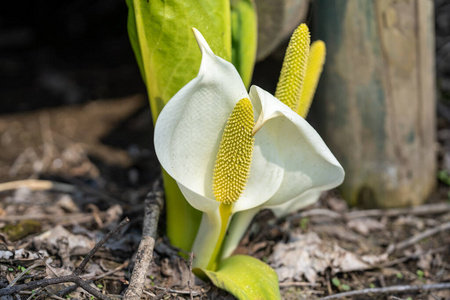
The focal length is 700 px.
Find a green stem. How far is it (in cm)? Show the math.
Position in the image: (221, 236)
Edge pixels: (212, 270), (227, 204)
Span in pixels = √((227 - 212)² + (270 - 204)²) = 68 px
Physical span ≈ 5.1 cm
Distance = focal length · physical span / span in pixels = 700 · 5.1 / 68 = 52.5 cm
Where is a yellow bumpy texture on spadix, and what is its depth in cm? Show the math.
Position in the image: (234, 154)
Edge pixels: (224, 203), (245, 98)
Span in pixels = √((245 - 224)² + (203 - 98)²) = 107 px
Physical span ≈ 7.4 cm
Distance = focal length · physical span / span in pixels = 700 · 7.4 / 107 = 48.4 cm
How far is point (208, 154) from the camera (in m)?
0.513
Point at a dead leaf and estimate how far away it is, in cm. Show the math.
Position in the image: (312, 258)
Edge pixels: (269, 258), (370, 266)
Span in pixels = √((370 - 269)² + (266 - 258)²) = 101 px
Physical span ≈ 8.9 cm
Distance = focal length · physical span / span in pixels = 700 · 8.9 / 101 = 61.7 cm
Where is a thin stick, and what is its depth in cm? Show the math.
Position in the image: (100, 245)
Edge pixels: (74, 273), (127, 217)
Span in pixels = √((127 - 74)² + (273 - 217)²) = 77 px
Physical span ≈ 5.3 cm
Distance = focal length · physical span / span in pixels = 700 · 5.3 / 77 = 48.2 cm
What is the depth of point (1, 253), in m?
0.534
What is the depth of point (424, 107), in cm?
72.6
